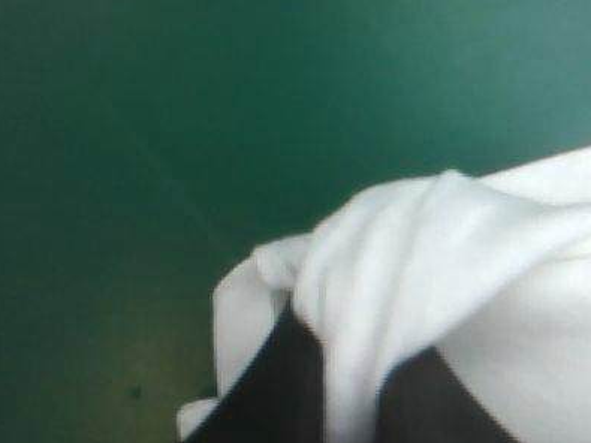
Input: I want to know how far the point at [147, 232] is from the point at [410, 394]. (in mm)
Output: 104
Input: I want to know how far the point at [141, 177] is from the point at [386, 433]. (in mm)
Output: 112
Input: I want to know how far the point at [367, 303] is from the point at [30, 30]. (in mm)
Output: 121
